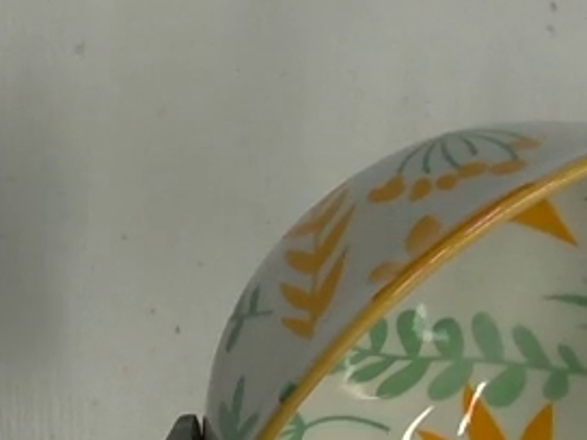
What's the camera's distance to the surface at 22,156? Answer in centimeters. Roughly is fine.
about 36 cm
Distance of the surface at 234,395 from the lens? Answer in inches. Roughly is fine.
about 4 in
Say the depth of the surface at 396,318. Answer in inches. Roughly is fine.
about 7 in
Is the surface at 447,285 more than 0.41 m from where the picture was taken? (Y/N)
N
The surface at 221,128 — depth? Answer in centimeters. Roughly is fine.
about 41 cm
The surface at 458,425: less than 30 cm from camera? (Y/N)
Y
